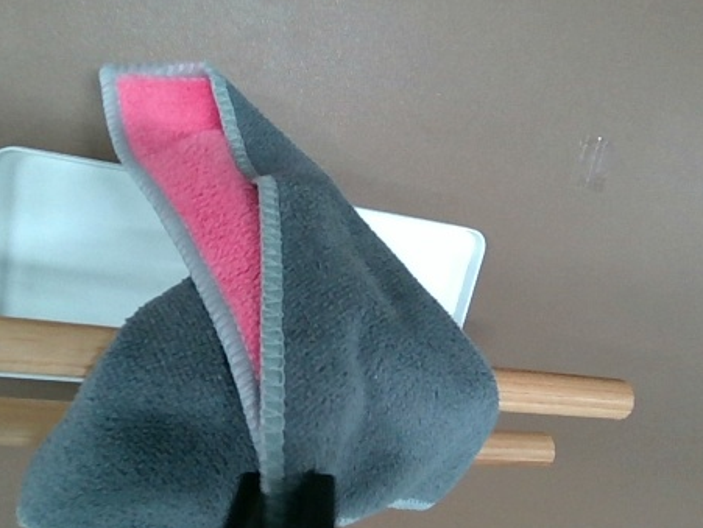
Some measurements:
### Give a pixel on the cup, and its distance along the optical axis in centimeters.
This photo doesn't show any cup.

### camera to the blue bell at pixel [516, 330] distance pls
The camera can't see the blue bell from here.

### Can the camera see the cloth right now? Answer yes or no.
Yes

